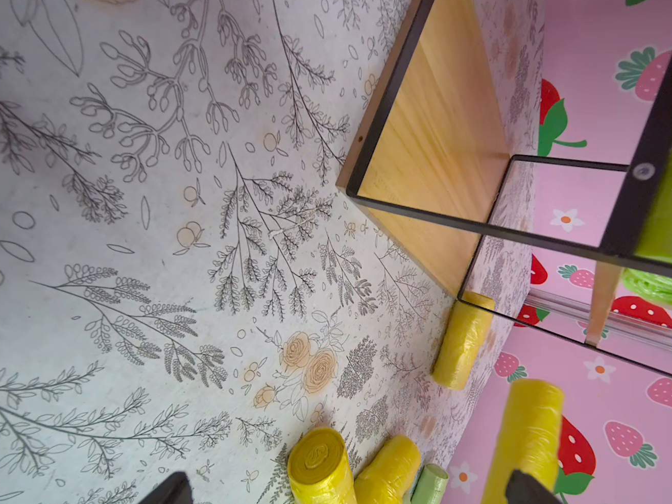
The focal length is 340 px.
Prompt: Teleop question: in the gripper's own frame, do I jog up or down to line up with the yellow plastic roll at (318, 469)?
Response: down

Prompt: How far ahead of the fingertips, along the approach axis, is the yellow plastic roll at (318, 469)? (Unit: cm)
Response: 12.2 cm

